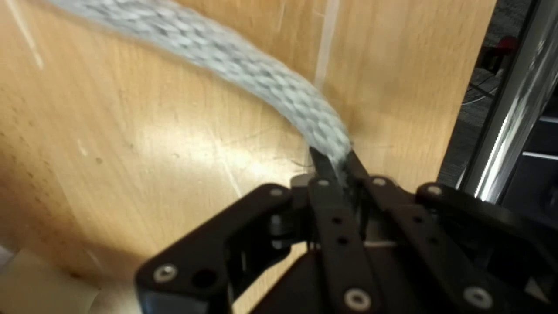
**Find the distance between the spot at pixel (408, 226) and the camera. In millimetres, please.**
About 94 millimetres from the camera.

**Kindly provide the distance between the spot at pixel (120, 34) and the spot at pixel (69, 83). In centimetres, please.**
Somewhere around 3.4 centimetres.

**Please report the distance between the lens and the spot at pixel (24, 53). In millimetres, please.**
It's about 134 millimetres away.

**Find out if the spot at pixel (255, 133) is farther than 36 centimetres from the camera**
no

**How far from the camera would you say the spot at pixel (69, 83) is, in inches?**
5.6 inches from the camera.

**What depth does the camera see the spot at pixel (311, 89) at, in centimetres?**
13.9 centimetres.

